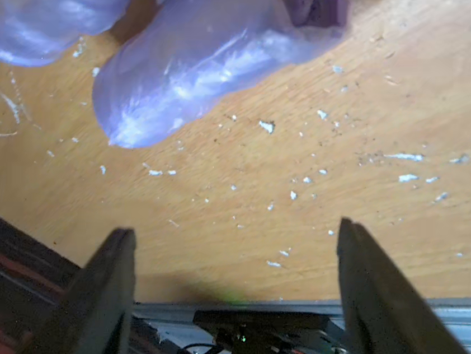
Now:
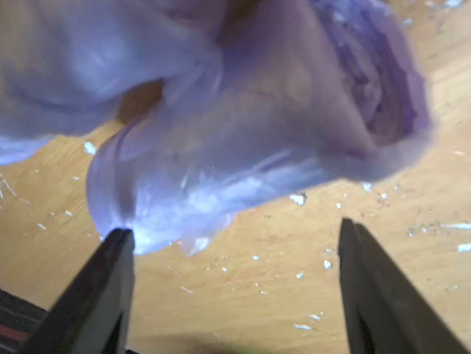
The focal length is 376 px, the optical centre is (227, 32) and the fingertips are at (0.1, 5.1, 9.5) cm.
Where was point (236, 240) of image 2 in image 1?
[217, 169]
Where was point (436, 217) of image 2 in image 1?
[379, 146]
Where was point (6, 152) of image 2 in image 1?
[34, 48]
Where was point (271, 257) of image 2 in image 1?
[246, 188]
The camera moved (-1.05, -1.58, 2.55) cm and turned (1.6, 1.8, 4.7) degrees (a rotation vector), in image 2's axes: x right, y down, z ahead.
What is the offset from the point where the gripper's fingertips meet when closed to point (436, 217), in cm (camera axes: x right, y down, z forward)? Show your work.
Match in image 1: (379, 146)
Lens distortion: small
Without the rotation = (379, 146) rotated by (-1.6, -1.8, -4.7) degrees = (376, 144)
Shift in y = 144 - 217 = -73 px
Pixels from centre = 144 - 32 = 112 px
Depth = (focal length · move down - pixels from centre · move ahead) / shift = (376 · (-1.58) - 112 · 2.55) / (-73) = (-594.08 - 285.6) / (-73) = -879.68 / (-73) = 12.1 cm
Right of the camera ≈ 6.7 cm
Down from the camera ≈ 5.5 cm
Offset = (right, down, depth) - fingertips = (6.7, 5.5, 12.1) - (0.1, 5.1, 9.5) = (6.6, 0.4, 2.6) cm
Between the fingers? no
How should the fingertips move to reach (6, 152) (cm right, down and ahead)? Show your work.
Match in image 1: (34, 48)
Lens distortion: small, but non-square pixels can throw off triangulation
Depth by eye ≈ 9.9 cm
Right of the camera ≈ -5.9 cm
Down from the camera ≈ 3.0 cm
Offset = (right, down, depth) - fingertips = (-5.9, 3.0, 9.9) - (0.1, 5.1, 9.5) = (-6.0, -2.1, 0.4) cm
Between the fingers? no
